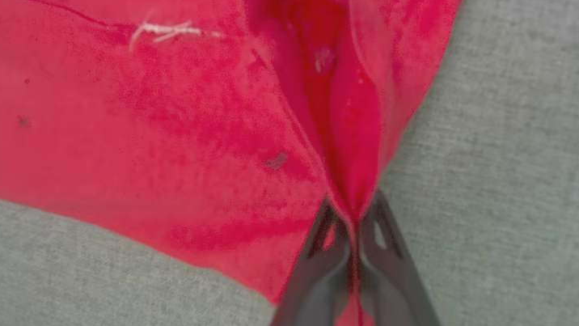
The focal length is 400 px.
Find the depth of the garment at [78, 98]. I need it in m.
0.145
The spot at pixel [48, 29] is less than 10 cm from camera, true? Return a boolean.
false
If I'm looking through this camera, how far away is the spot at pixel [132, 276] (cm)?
14.9
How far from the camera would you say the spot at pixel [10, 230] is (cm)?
16.1
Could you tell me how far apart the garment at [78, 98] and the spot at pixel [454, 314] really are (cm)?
14.4
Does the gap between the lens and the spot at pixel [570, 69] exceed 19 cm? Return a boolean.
false
